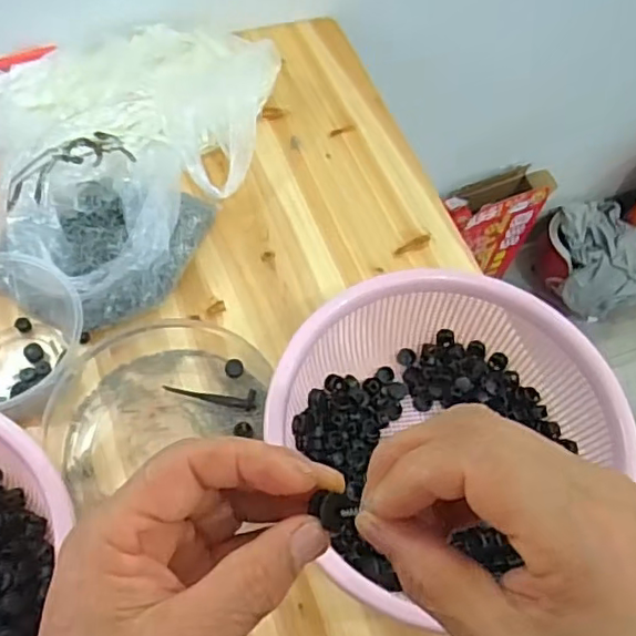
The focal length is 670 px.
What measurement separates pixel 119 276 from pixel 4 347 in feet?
0.439

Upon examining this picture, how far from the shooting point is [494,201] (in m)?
1.315

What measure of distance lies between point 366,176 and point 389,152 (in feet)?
0.156

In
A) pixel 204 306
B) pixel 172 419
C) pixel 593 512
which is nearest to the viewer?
pixel 593 512

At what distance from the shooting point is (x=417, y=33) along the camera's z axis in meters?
1.829

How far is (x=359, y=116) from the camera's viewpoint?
78.7 centimetres

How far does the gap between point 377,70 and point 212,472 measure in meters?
1.886

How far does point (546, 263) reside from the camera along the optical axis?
4.933ft

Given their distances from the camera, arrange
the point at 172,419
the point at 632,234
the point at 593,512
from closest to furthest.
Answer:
the point at 593,512
the point at 172,419
the point at 632,234

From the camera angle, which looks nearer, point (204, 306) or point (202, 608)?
point (202, 608)

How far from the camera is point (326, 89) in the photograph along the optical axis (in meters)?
0.804

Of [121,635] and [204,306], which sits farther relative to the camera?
[204,306]

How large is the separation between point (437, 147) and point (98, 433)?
1.571 metres

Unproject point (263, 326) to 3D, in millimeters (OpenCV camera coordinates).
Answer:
(-54, 8, 651)

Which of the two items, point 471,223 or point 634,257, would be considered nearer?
point 471,223

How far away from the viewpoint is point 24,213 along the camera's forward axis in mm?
617

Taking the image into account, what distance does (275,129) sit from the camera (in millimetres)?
779

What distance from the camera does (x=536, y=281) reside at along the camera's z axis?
1.664 m

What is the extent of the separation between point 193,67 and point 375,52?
1340mm

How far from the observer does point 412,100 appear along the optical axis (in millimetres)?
1926

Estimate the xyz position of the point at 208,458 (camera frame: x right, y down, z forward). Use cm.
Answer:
(-3.7, 4.7, 22.5)

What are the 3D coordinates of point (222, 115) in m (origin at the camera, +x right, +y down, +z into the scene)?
(-0.101, -0.212, 0.698)

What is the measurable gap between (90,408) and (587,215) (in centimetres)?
124.2
